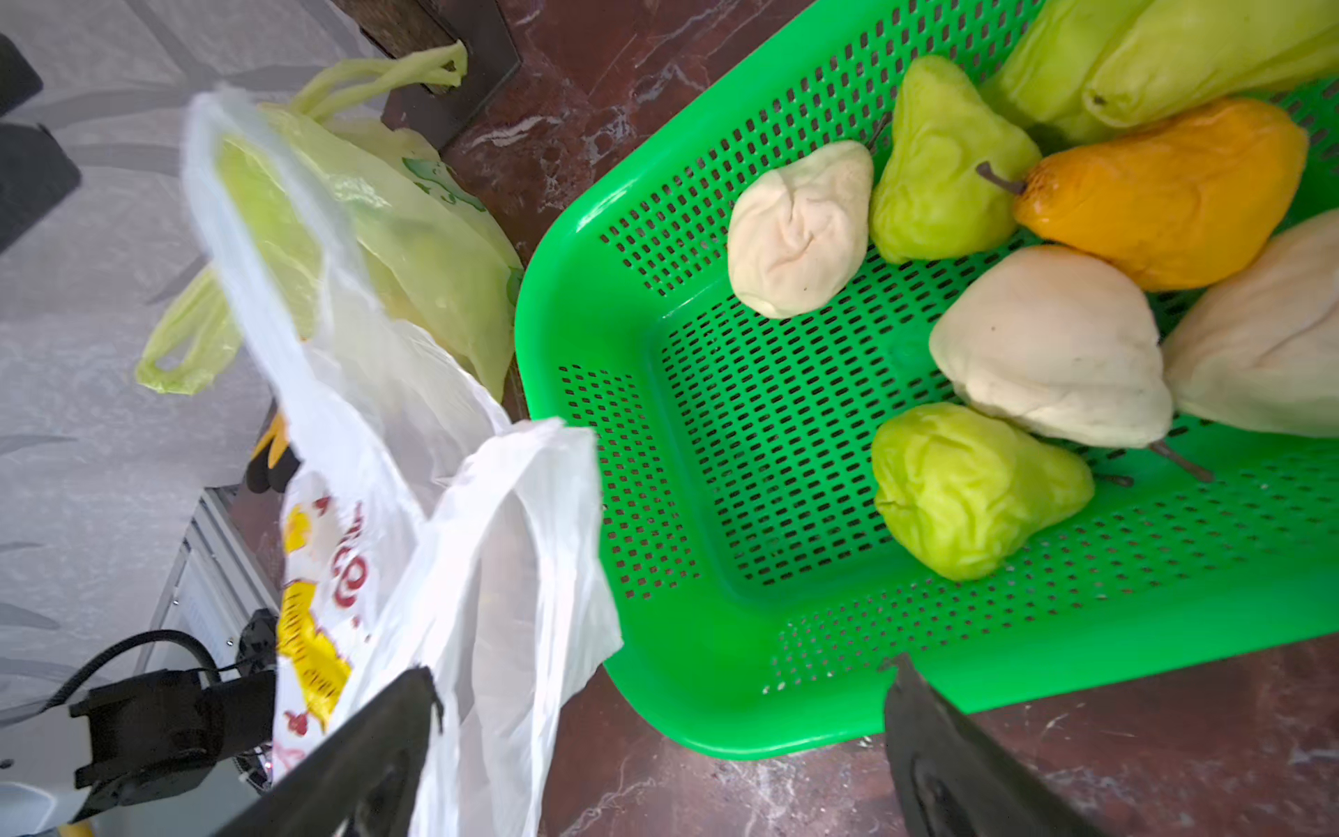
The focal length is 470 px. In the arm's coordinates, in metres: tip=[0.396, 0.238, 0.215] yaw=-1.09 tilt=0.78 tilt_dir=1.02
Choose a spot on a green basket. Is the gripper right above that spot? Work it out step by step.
Green basket: at (774, 597)
Spot straight below the gripper: (813, 576)
Error right in the image ~ -0.022 m
Error up in the image ~ -0.012 m
Image right, in the arm's axes = (cos(yaw), sin(yaw)) = (cos(-1.09), sin(-1.09)) = (0.462, -0.887)
Image up, in the arm's axes = (-sin(yaw), cos(yaw)) = (0.887, 0.462)
Move = error right * image right + error up * image up = -0.022 * (0.462, -0.887) + (-0.012) * (0.887, 0.462) = (-0.021, 0.014) m
Target = tip + move = (0.396, 0.238) + (-0.021, 0.014) = (0.375, 0.252) m
Length of the move = sqrt((-0.021)**2 + 0.014**2) = 0.025 m
Lined up (within 0.02 m)? 0.025 >= 0.02, so no
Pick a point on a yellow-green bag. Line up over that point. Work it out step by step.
Yellow-green bag: at (443, 266)
Spot straight below the gripper: (813, 576)
Error right in the image ~ -0.213 m
Error up in the image ~ 0.184 m
Image right, in the arm's axes = (cos(yaw), sin(yaw)) = (cos(-1.09), sin(-1.09)) = (0.462, -0.887)
Image up, in the arm's axes = (-sin(yaw), cos(yaw)) = (0.887, 0.462)
Move = error right * image right + error up * image up = -0.213 * (0.462, -0.887) + 0.184 * (0.887, 0.462) = (0.065, 0.274) m
Target = tip + move = (0.396, 0.238) + (0.065, 0.274) = (0.461, 0.512) m
Length of the move = sqrt(0.065**2 + 0.274**2) = 0.282 m
Lined up to begin with (within 0.02 m)? 0.282 >= 0.02, so no
